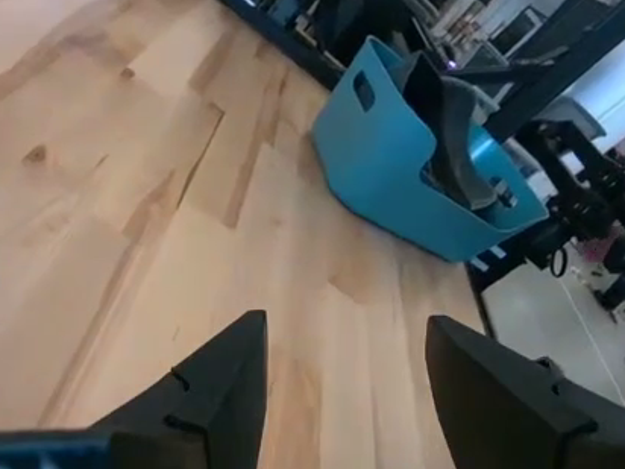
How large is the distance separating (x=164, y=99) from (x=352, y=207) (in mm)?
188

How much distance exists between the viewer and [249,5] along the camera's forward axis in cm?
64.7

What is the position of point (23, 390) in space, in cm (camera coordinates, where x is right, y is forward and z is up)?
(-11.2, 18.6, -6.1)

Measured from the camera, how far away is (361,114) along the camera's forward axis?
48.7cm

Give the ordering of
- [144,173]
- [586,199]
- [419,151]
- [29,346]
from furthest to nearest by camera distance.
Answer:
[586,199]
[419,151]
[144,173]
[29,346]

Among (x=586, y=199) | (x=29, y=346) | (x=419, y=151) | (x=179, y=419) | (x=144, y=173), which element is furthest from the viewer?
(x=586, y=199)

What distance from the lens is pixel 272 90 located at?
526 millimetres

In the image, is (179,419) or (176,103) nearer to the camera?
(179,419)

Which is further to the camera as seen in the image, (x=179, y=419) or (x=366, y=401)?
(x=366, y=401)

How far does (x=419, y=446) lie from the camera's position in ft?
1.035

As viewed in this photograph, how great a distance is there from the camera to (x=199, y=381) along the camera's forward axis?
0.071 meters

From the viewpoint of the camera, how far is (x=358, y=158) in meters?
0.469

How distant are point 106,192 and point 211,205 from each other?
2.76 inches

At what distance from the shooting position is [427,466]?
0.309 m

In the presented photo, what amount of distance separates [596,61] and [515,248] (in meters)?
0.337

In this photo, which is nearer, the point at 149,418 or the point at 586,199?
the point at 149,418

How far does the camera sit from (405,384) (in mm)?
344

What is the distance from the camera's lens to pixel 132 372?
21.9 centimetres

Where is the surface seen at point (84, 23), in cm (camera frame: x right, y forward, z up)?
(-16.1, 34.7, 14.9)

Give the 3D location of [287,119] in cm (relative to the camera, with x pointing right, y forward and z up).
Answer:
(-2.6, 50.4, 11.7)

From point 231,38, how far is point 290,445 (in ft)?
1.496

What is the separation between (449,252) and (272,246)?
0.297 metres

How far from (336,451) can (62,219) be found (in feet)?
0.621
